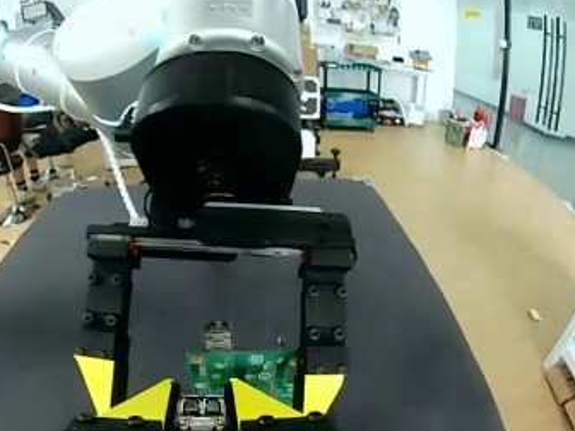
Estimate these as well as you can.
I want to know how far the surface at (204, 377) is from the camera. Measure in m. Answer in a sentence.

Along the camera's viewing axis, the surface at (204, 377) is 0.179 metres out.

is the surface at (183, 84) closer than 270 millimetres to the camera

yep

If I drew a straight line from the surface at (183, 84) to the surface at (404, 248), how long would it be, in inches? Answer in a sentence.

The surface at (404, 248) lies at a distance from the surface at (183, 84) of about 19.0 inches.

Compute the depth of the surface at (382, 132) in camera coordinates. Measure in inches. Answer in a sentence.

Measured from the camera, the surface at (382, 132) is 145.0 inches away.

